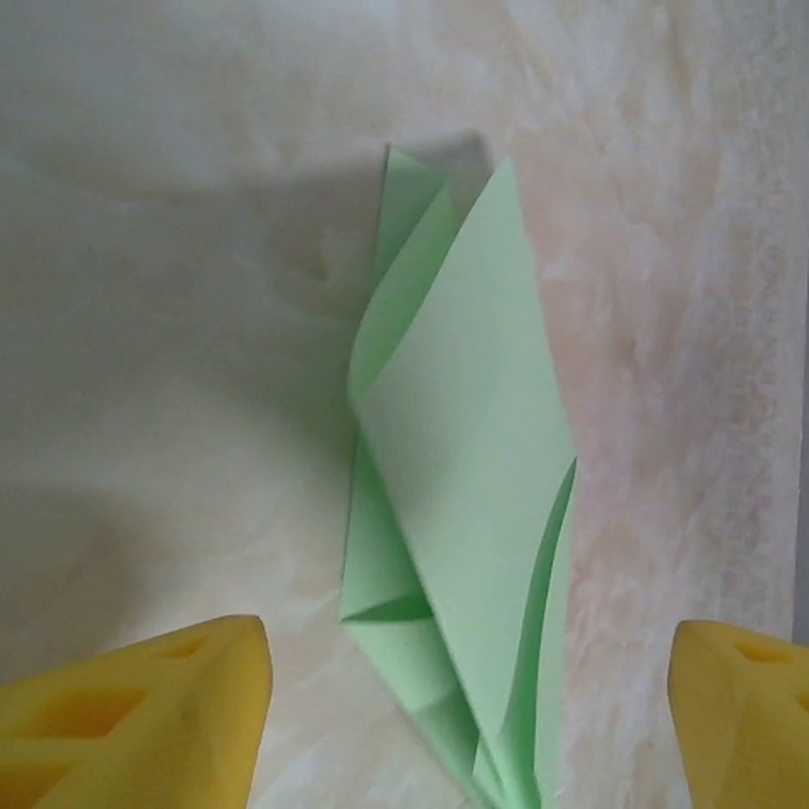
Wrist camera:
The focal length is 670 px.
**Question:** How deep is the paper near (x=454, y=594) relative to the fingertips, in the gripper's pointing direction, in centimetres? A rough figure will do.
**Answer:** 6 cm

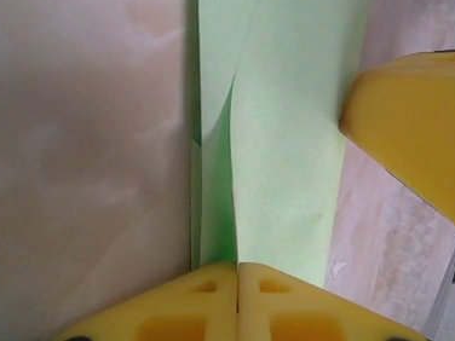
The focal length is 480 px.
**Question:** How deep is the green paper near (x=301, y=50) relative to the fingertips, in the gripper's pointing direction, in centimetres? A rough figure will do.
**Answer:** 3 cm

